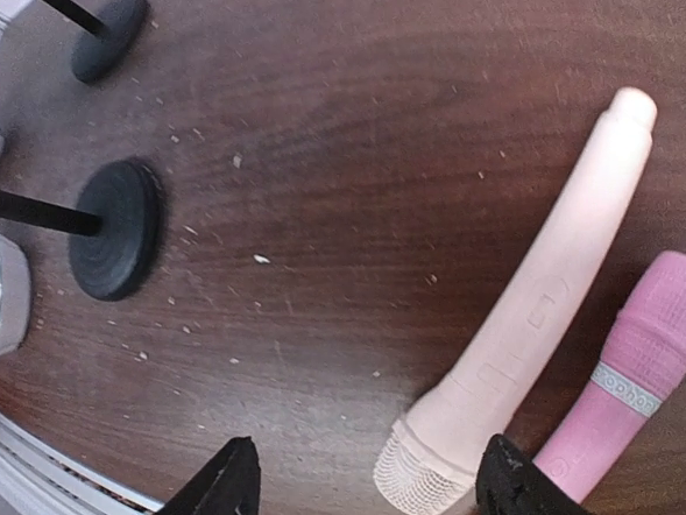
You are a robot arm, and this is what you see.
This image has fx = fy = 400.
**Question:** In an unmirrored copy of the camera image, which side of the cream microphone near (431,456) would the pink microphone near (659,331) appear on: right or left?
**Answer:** right

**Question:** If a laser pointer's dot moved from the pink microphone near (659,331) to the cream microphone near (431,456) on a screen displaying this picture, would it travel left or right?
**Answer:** left

